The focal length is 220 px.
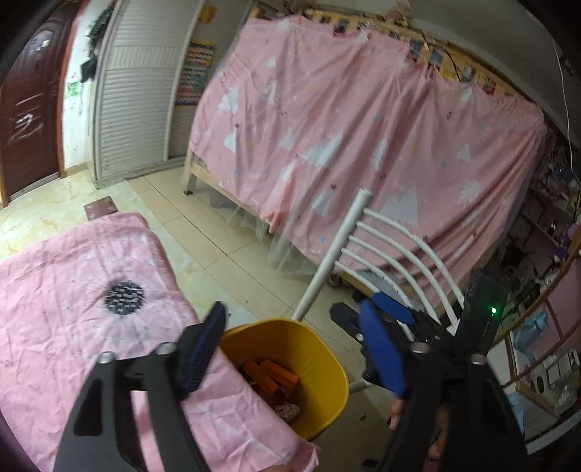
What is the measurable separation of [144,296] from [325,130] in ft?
3.581

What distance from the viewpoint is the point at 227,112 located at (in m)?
1.207

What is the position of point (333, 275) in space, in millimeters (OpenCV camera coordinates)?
(277, 184, 1453)

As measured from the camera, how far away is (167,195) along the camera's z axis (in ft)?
5.230

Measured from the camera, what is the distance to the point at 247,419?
157 millimetres

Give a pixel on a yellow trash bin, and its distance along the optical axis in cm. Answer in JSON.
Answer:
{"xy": [319, 362], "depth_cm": 38.6}

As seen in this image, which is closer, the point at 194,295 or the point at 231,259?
the point at 194,295

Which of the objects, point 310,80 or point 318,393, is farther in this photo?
point 310,80

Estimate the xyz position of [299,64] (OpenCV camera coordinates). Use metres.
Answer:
(0.045, -1.057, 0.963)

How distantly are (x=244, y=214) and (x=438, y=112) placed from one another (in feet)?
4.204

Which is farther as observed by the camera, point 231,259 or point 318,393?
point 231,259

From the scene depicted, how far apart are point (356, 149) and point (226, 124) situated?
0.835m

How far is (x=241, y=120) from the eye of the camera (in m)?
1.178

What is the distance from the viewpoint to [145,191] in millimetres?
1540

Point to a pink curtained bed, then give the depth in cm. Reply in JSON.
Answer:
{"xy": [363, 145], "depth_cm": 96.2}

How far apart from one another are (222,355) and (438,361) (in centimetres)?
20.1

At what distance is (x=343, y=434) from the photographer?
69.3 centimetres

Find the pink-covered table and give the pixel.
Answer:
(72, 327)

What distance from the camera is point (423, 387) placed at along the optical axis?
0.051 m

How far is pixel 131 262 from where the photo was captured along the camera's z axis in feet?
0.758
